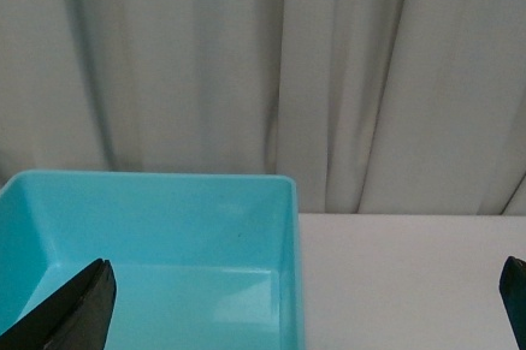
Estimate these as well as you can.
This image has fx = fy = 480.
The approach-axis offset between the TCP and the turquoise bin at (54, 229) is 27.7 centimeters.
Relative to the jaws, the side-to-side position of the turquoise bin at (54, 229) is 19.6 centimeters to the left.
